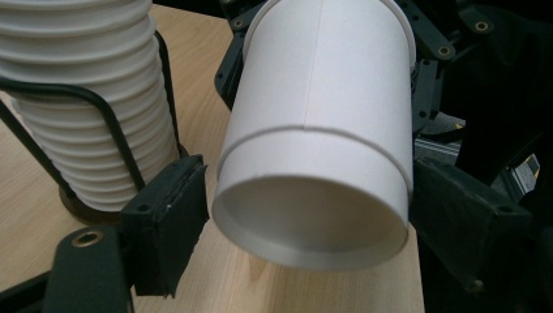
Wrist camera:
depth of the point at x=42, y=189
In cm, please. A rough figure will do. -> Maybe 24cm.
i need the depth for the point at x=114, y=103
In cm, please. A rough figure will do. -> Roughly 16cm from the viewpoint.
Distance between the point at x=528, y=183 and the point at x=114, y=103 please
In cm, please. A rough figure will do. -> Looks like 180cm.
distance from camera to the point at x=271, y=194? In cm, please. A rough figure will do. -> The camera is 7cm from the point at x=271, y=194.
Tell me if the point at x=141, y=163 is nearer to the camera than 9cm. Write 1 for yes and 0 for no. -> 0
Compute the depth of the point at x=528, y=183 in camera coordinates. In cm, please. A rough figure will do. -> Estimated at 137cm.
